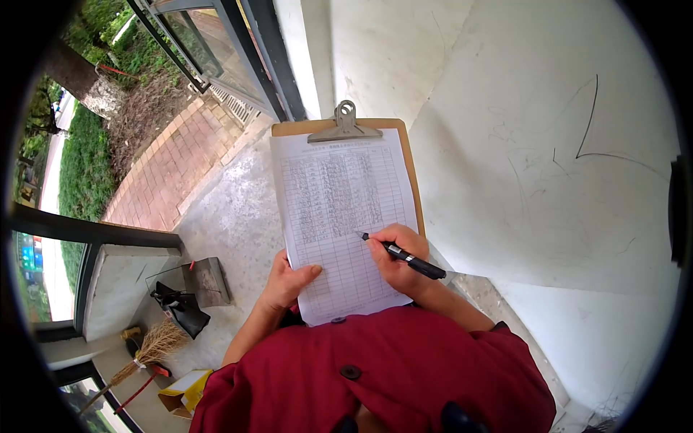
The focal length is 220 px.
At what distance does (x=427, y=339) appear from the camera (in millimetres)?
206

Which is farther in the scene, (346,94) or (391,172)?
(346,94)

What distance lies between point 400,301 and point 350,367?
18.0cm

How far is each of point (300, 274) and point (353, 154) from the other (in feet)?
0.642

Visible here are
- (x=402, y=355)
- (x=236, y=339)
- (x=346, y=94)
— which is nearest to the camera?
(x=402, y=355)

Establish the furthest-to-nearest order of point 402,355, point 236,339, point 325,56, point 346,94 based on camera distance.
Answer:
point 346,94 > point 325,56 > point 236,339 > point 402,355

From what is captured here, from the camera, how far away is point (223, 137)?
238.5 cm

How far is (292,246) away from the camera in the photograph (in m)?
0.309

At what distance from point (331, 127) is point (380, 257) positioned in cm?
20.6

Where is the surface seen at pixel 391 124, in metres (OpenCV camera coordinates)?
(0.072, -0.153, 0.357)

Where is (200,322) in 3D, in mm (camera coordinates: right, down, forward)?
(-882, 650, 971)

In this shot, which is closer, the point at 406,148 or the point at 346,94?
the point at 406,148

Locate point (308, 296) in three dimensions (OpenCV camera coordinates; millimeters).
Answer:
(-62, 125, 310)

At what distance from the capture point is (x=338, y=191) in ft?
1.083

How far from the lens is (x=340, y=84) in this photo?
1063mm

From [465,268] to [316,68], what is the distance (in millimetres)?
1316

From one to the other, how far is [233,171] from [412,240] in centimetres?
162.3

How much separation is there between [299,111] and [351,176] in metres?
1.382

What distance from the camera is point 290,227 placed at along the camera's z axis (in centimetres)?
31.0

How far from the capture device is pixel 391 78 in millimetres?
722

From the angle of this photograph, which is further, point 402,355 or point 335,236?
point 335,236

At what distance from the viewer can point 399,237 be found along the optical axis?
0.275 meters

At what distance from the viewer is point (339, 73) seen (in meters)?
0.966
